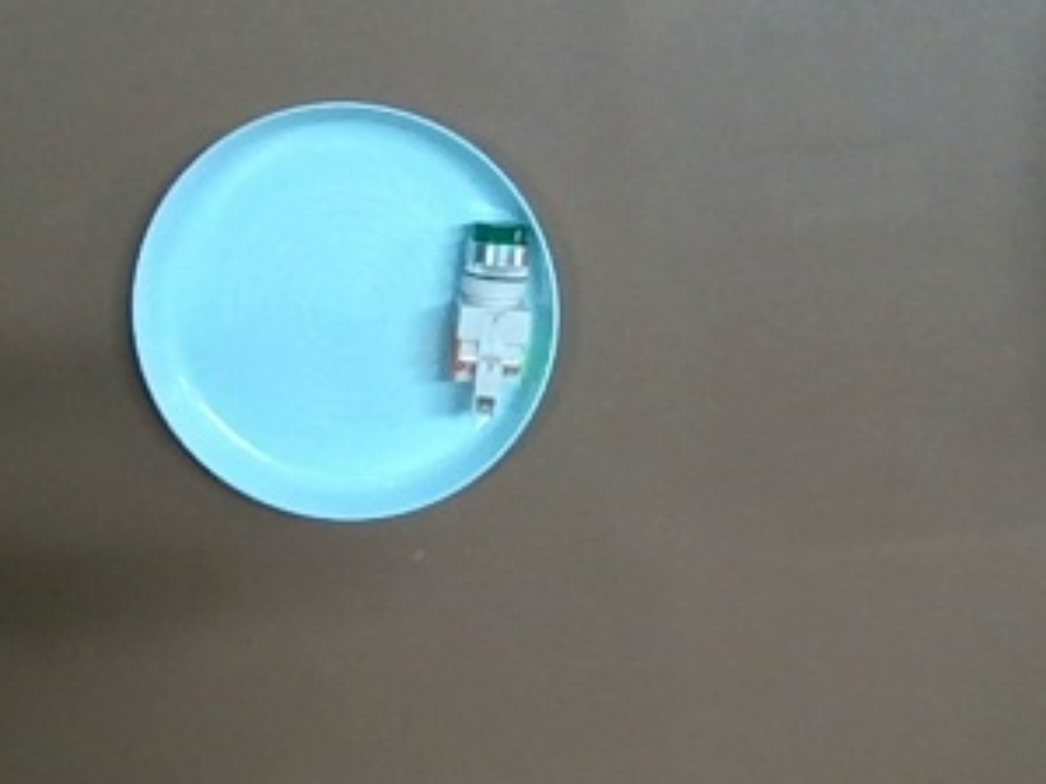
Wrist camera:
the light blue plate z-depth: 23 inches
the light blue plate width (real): 7 inches
